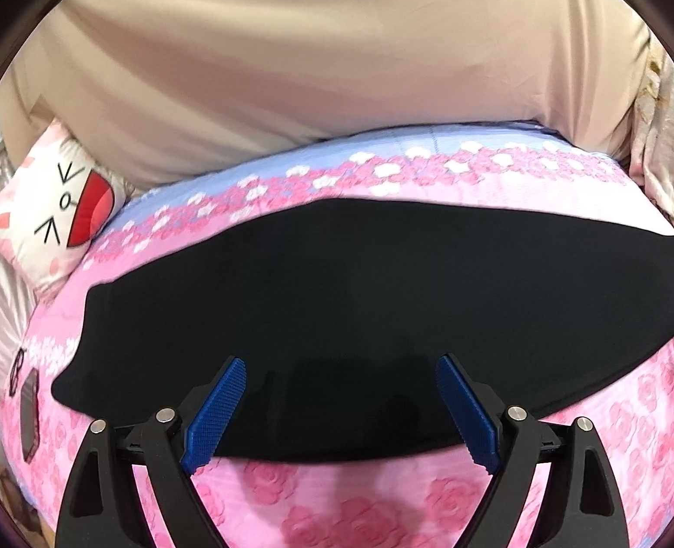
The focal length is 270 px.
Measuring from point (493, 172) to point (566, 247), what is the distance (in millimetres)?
169

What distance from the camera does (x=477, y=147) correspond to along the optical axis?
36.9 centimetres

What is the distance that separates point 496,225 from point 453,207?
0.157ft

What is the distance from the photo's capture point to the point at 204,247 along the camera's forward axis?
10.58 inches

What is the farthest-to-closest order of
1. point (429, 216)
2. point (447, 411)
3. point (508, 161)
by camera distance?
1. point (508, 161)
2. point (429, 216)
3. point (447, 411)

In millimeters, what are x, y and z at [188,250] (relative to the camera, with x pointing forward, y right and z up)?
(276, -172, 29)

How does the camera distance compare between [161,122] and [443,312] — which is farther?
[161,122]

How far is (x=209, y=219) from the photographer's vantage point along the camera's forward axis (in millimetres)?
348

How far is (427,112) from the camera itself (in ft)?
1.237

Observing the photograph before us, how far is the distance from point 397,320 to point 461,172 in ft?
0.845

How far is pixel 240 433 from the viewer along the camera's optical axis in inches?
5.36

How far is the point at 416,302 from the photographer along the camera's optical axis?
0.591 feet

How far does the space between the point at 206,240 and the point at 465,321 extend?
0.272 meters

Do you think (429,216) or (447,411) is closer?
(447,411)

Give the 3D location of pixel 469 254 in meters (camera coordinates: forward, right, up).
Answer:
(0.201, 0.108, 0.017)

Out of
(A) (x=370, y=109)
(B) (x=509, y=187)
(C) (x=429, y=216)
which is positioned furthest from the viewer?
(A) (x=370, y=109)

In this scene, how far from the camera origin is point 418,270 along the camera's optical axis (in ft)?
0.655

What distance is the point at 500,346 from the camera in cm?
14.5

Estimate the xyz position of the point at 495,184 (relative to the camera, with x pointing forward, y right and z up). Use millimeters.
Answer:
(287, 202, 117)

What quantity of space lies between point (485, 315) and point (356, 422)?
110mm

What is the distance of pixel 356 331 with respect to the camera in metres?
0.173

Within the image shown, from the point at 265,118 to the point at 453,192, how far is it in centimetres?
32.1

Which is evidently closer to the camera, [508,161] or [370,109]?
[508,161]
